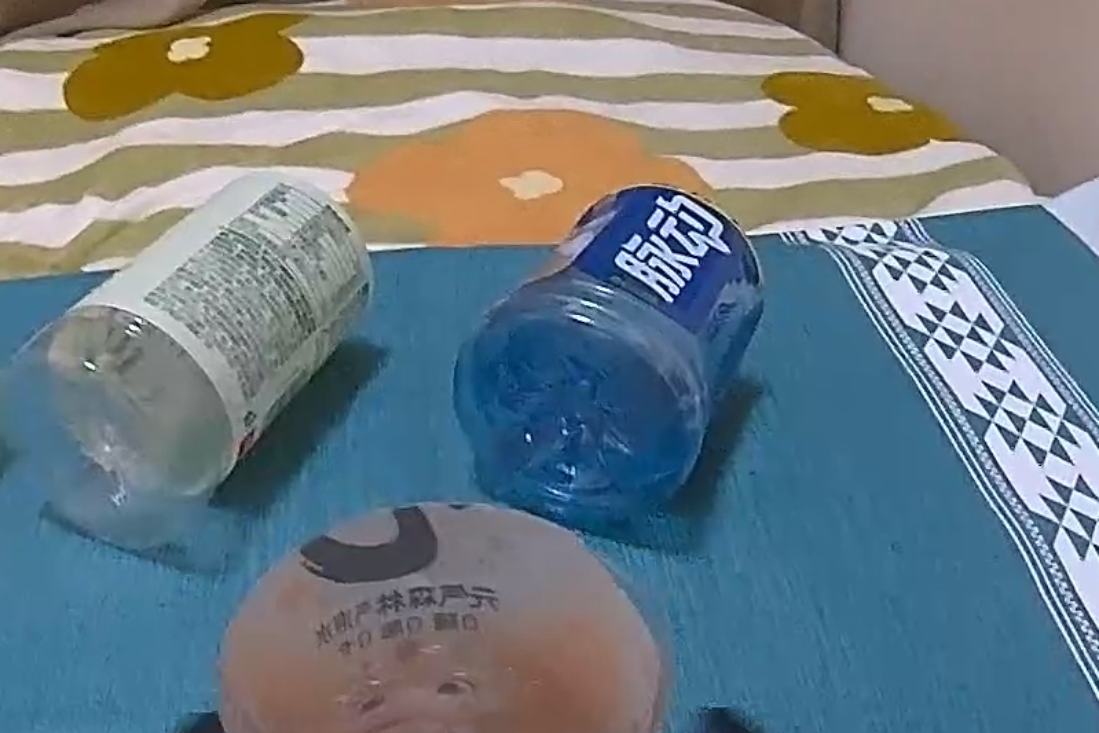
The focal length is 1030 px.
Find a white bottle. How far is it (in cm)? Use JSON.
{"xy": [154, 384], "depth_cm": 24.8}
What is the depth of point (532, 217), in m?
0.756
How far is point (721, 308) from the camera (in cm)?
26.1
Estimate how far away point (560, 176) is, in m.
0.796
